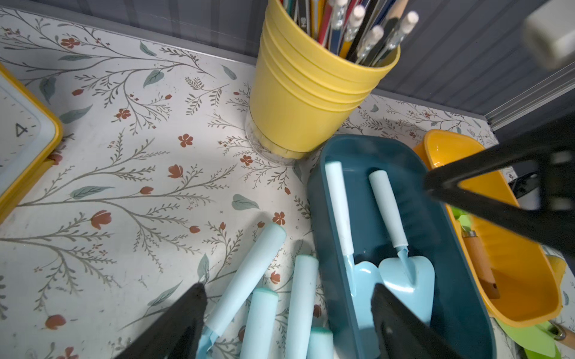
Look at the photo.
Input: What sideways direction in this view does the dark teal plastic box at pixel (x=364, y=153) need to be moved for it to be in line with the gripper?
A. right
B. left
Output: B
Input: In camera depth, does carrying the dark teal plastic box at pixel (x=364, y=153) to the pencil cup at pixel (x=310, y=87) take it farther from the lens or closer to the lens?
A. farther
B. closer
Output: B
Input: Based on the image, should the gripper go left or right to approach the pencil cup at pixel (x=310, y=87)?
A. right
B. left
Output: A
